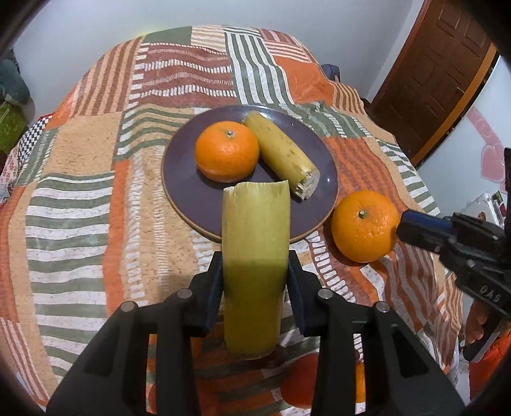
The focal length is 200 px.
the large orange seen at (226, 148) aperture needed - 6.1cm.
Euclidean distance the large orange seen at (226, 148) to the patchwork cloth seen at (93, 234) - 16.0cm.
camera depth of the patchwork cloth seen at (93, 234) - 14.5cm.
